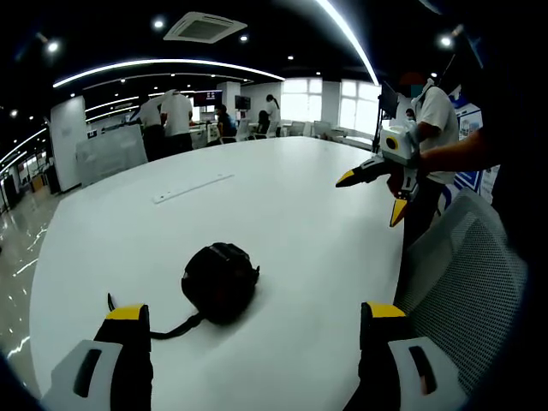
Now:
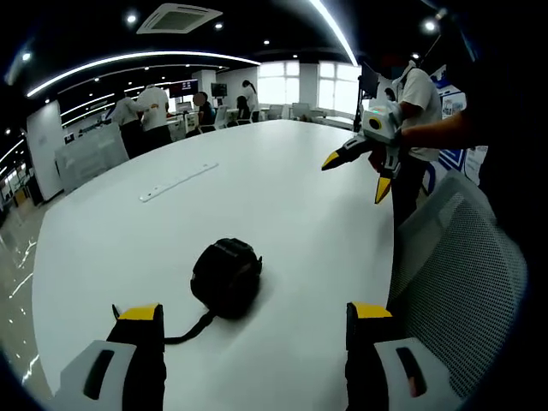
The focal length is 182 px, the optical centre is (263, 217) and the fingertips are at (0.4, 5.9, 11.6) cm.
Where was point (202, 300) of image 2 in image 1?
[192, 301]
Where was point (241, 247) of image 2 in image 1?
[236, 253]
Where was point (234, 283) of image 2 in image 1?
[226, 286]
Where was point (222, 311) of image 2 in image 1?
[211, 314]
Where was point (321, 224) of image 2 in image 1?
[329, 241]
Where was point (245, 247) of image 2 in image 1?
[240, 253]
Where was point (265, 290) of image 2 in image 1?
[260, 299]
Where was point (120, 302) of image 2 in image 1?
[116, 292]
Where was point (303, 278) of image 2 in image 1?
[302, 292]
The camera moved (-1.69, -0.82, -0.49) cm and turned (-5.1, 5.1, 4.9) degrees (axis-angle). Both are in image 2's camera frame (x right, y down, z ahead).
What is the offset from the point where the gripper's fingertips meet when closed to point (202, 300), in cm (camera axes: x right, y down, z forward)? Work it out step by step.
Match in image 1: (192, 301)
Lens distortion: significant, but it mostly cancels in the depth
With the camera's turn undone = (192, 301) rotated by (5.1, -5.1, -4.9) degrees = (183, 291)
Disparity in x = 183 - 202 = -19 px
Pixels from centre = 183 - 263 = -80 px
Depth = (focal length × move right - pixels from centre × move ahead) / disparity = (182 × (-1.69) - (-80) × (-0.49)) / (-19) = (-307.58 - 39.2) / (-19) = -346.78 / (-19) = 18.3 cm
Right of the camera ≈ -7.0 cm
Down from the camera ≈ 9.5 cm
From the fingertips = (right, down, depth) - fingertips = (-7.0, 9.5, 18.3) - (0.4, 5.9, 11.6) = (-7.4, 3.6, 6.7) cm
If I closed now, would that point be between the fingertips? no
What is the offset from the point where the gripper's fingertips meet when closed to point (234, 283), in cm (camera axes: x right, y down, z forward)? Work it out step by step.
Match in image 1: (226, 286)
Lens distortion: small
With the camera's turn undone = (226, 286) rotated by (5.1, -5.1, -4.9) degrees = (216, 273)
Disparity in x = 216 - 234 = -18 px
Pixels from centre = 216 - 263 = -47 px
Depth = (focal length × move right - pixels from centre × move ahead) / disparity = (182 × (-1.69) - (-47) × (-0.49)) / (-18) = (-307.58 - 23.03) / (-18) = -330.61 / (-18) = 18.4 cm
Right of the camera ≈ -3.1 cm
Down from the camera ≈ 7.0 cm
From the fingertips = (right, down, depth) - fingertips = (-3.1, 7.0, 18.4) - (0.4, 5.9, 11.6) = (-3.5, 1.1, 6.8) cm
If I closed now, would that point be between the fingertips? no
